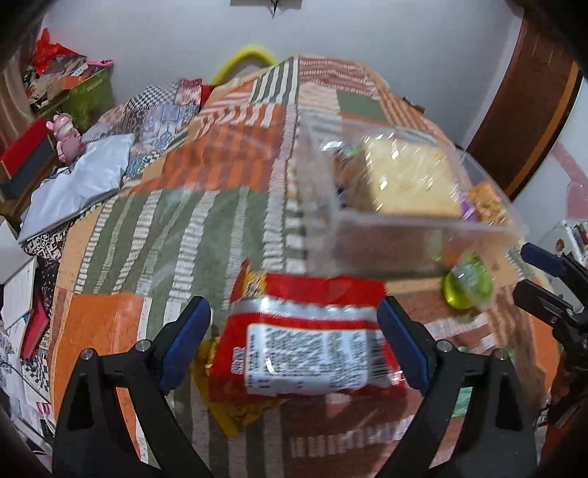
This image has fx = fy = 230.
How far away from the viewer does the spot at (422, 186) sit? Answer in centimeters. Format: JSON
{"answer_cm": 12.9}

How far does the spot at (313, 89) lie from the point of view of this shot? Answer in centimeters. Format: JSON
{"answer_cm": 40.4}

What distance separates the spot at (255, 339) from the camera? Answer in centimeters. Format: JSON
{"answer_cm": 10.4}

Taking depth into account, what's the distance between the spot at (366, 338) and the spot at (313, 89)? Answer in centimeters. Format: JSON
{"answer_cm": 47.0}

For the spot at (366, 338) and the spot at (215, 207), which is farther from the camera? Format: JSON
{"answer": "spot at (215, 207)"}

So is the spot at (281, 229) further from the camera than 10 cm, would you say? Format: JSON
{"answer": true}

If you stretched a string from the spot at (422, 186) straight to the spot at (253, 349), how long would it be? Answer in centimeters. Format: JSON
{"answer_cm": 14.0}

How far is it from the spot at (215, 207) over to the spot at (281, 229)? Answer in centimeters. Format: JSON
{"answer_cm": 6.6}

